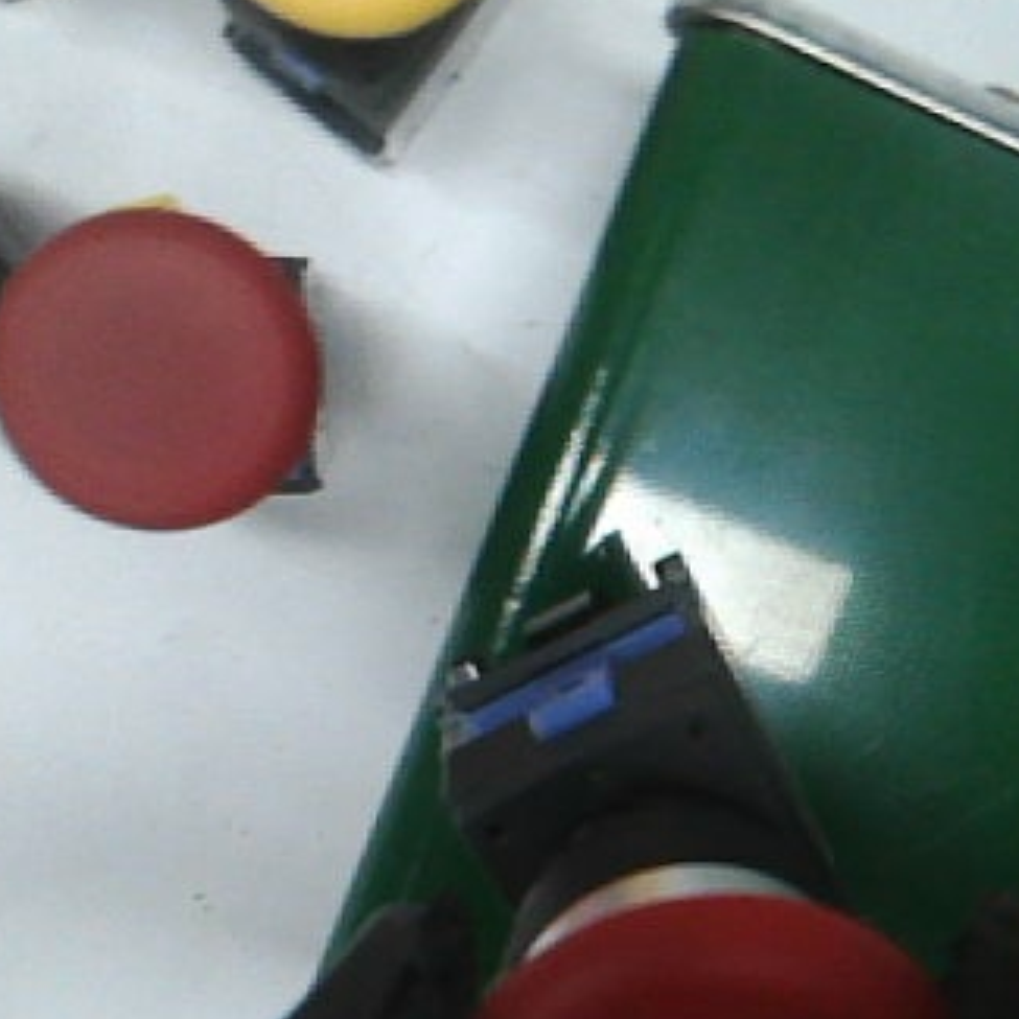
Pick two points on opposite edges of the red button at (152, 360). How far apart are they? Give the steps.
Physical size ≈ 3.7 cm
Opposite edges: (152, 211), (152, 528)
Size in the image = 528 - 211 = 317 px
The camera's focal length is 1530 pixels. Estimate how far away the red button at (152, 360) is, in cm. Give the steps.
Depth = focal length * physical size / size in the image = 1530 * 3.7 / 317 = 17.9 cm
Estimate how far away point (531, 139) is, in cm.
25.9
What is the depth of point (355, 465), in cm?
26.2
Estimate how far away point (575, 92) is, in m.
0.259
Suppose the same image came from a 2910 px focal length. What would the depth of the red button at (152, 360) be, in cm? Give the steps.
Depth = focal length * physical size / size in the image = 2910 * 3.7 / 317 = 34.0 cm
